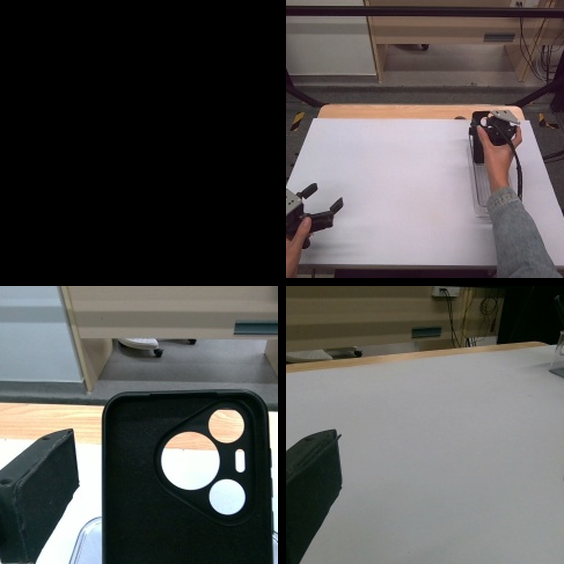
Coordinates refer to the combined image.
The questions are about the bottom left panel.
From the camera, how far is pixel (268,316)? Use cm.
109.0
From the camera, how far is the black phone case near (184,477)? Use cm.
23.3
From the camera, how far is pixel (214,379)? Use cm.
154.1
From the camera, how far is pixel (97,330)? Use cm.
129.8
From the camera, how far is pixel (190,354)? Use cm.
181.8
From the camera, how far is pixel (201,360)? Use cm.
173.7
